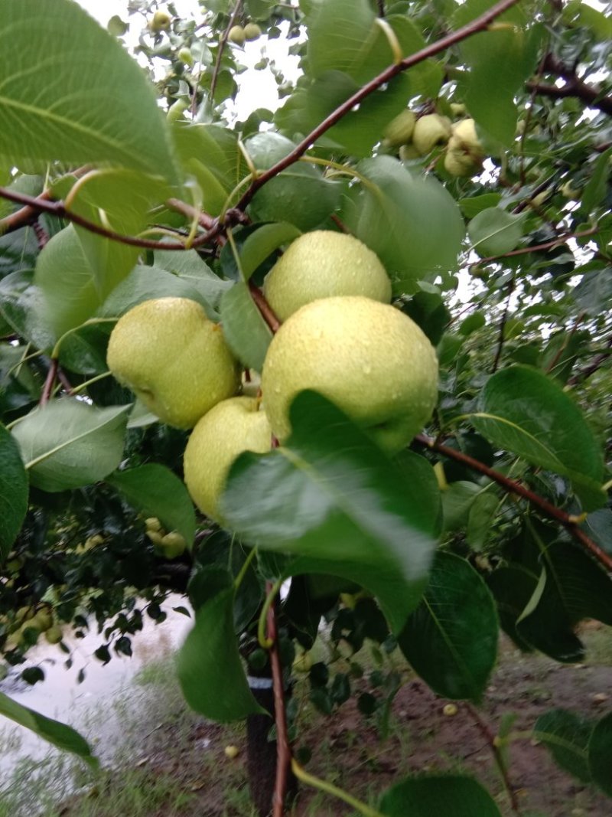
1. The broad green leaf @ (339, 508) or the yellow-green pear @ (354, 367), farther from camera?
the yellow-green pear
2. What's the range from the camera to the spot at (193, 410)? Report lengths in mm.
roughly 521 millimeters
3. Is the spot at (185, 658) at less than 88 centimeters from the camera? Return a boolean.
true
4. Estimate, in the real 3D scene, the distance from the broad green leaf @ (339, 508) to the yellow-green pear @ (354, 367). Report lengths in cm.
roughly 9.6 centimeters
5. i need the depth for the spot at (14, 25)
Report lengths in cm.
roughly 34.1 centimeters
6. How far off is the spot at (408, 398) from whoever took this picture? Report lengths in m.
roughly 0.418 meters
